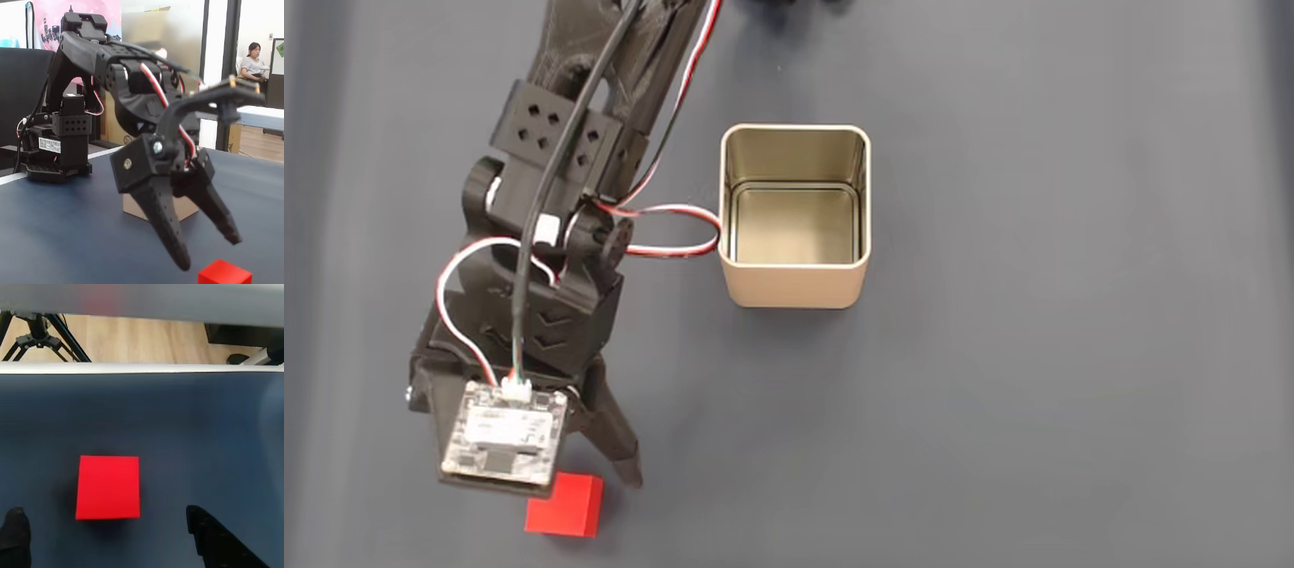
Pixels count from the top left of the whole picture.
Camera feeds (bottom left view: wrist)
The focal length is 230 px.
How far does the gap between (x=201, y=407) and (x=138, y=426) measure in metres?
0.060

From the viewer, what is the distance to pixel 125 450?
182mm

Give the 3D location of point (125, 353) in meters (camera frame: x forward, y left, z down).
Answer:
(1.211, 0.089, -0.381)

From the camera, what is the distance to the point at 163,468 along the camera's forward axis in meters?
0.182

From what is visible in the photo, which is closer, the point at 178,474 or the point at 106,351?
the point at 178,474

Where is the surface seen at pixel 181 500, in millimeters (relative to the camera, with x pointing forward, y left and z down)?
(177, -30, 56)

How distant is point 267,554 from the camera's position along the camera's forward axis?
0.580 feet

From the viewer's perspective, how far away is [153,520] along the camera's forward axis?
0.168 meters

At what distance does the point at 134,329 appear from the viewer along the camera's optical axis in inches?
49.69

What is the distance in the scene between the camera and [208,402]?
208 mm

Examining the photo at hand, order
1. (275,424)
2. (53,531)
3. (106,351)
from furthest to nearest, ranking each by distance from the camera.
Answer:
(106,351), (275,424), (53,531)

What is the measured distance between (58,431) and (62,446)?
1.2cm

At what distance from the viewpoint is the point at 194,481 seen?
183 mm

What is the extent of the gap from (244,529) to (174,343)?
124.3cm

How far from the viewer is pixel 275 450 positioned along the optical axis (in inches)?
8.11

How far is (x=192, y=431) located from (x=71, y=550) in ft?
0.408

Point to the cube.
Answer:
[109, 488]

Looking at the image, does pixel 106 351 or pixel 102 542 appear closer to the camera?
pixel 102 542
